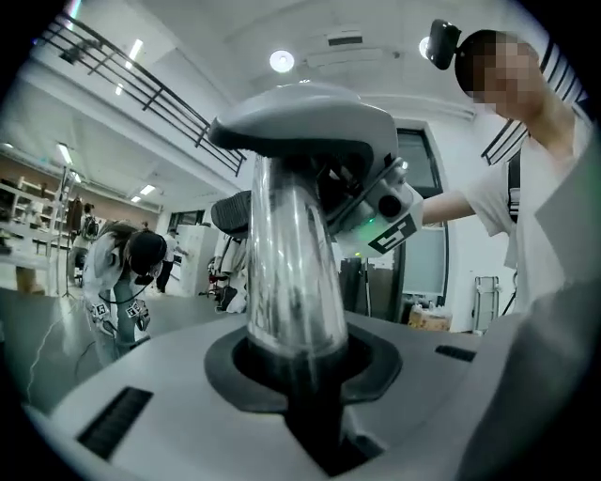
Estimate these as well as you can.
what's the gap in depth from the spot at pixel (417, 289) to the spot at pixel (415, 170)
0.43 m
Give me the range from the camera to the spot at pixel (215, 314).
2.05 m
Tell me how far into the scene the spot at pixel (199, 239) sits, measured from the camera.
3.12 m
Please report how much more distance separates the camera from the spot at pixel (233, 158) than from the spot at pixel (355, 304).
0.89 m
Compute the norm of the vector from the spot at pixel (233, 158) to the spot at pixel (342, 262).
3.75 m
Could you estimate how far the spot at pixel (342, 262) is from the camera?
2.67 m
